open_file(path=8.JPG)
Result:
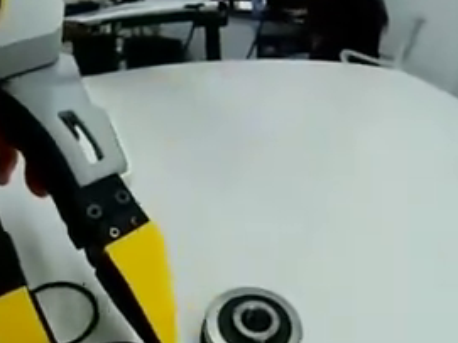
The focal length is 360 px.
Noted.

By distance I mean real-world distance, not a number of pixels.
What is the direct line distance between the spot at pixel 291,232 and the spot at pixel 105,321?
Best guess: 5.0 inches.
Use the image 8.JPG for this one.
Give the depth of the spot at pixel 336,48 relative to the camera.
I'd say 77.0 inches.
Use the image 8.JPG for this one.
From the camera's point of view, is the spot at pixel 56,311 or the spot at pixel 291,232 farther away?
It would be the spot at pixel 291,232.
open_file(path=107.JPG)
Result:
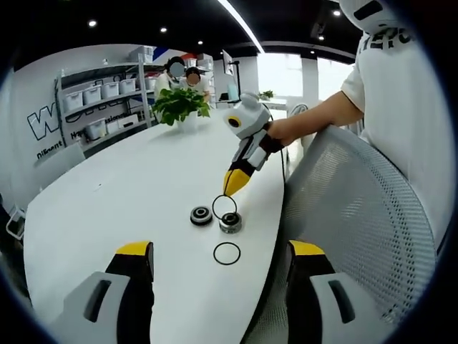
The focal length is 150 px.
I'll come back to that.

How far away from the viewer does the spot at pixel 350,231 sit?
Depth: 4.8 inches.
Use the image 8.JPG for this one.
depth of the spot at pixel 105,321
Depth: 5.7 inches.
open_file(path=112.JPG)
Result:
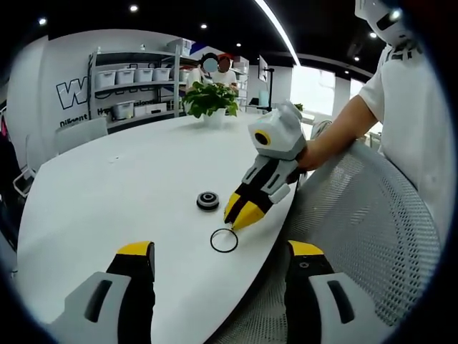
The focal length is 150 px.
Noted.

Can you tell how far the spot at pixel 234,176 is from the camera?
Depth: 15.9 inches.
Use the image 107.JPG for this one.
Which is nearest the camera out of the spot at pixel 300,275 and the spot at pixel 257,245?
That's the spot at pixel 300,275.
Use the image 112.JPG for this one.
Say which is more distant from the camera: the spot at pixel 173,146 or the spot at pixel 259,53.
The more distant is the spot at pixel 259,53.
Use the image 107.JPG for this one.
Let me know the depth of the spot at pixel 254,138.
Looks like 10.6 inches.
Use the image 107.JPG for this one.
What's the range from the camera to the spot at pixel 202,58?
I'd say 144.4 inches.
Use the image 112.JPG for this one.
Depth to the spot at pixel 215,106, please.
I'd estimate 33.4 inches.
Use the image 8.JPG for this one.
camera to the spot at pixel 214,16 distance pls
Depth: 27.3 inches.
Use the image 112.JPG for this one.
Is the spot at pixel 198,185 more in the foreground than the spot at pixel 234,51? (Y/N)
Y
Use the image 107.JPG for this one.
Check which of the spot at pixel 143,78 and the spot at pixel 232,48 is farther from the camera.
The farther one is the spot at pixel 232,48.
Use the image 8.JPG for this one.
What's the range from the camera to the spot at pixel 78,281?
6.4 inches or so.
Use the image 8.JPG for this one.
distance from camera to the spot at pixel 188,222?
About 8.6 inches from the camera.
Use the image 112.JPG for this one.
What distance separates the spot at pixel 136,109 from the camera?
Roughly 78.9 inches from the viewpoint.
